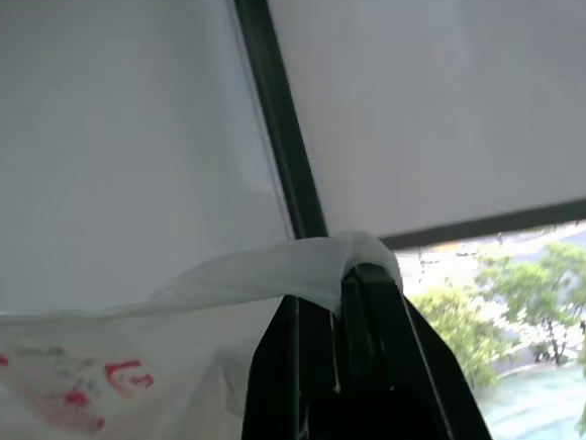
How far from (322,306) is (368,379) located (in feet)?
0.058

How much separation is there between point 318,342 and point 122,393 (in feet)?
0.535

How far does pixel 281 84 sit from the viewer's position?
76.7 cm

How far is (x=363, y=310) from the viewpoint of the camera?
0.243ft

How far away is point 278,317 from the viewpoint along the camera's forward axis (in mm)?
78

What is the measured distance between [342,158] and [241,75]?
25.7cm

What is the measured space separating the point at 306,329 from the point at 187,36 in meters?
0.840

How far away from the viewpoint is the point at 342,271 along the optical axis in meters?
0.085

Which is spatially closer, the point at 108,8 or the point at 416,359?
the point at 416,359

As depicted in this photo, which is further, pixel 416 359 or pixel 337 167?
pixel 337 167

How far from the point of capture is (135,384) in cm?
19.0

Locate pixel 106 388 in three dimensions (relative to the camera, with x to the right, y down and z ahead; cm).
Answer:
(-9.2, 8.3, 19.5)

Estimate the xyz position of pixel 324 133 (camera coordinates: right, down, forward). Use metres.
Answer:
(0.062, -0.168, 0.772)

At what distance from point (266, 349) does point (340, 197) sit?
28.71 inches

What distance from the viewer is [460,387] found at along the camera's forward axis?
63 mm

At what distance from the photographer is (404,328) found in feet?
0.227

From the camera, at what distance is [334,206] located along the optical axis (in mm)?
801

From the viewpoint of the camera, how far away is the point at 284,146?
2.511 ft

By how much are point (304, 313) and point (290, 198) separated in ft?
2.259

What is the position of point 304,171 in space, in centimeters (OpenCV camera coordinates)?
(2.3, -9.3, 77.0)

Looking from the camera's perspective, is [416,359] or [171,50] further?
[171,50]
